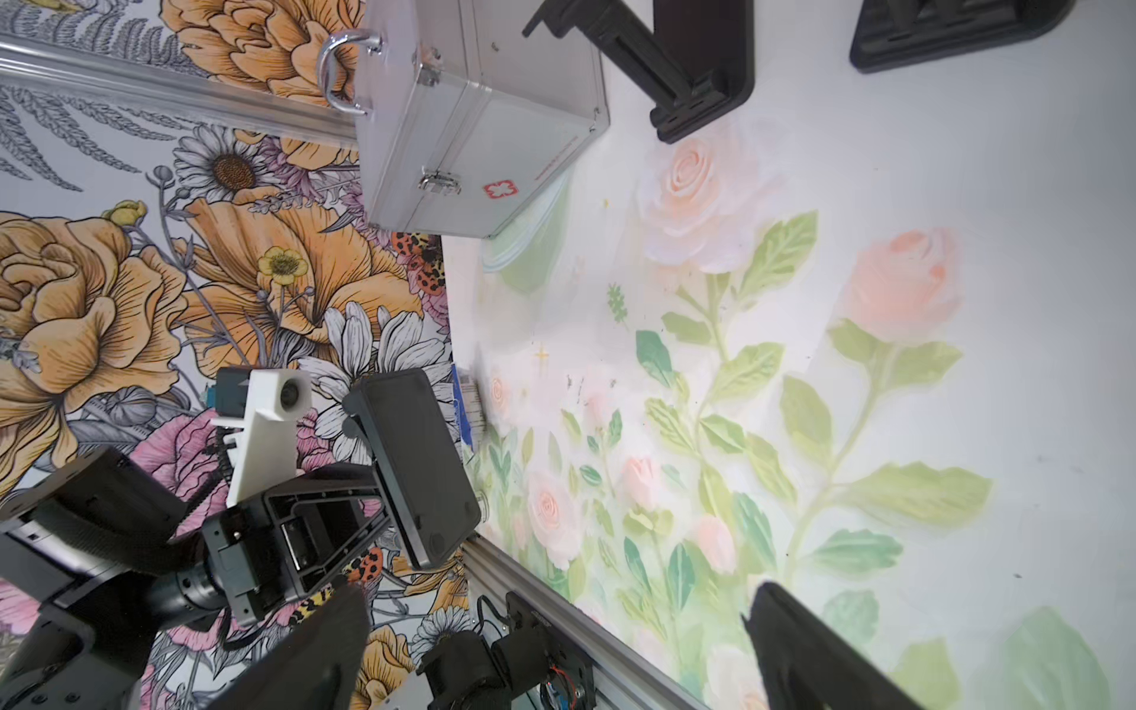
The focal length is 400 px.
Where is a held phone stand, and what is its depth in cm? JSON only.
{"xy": [418, 467], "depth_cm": 24.1}
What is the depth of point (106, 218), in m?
0.535
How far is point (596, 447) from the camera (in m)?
0.400
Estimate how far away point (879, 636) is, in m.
0.213
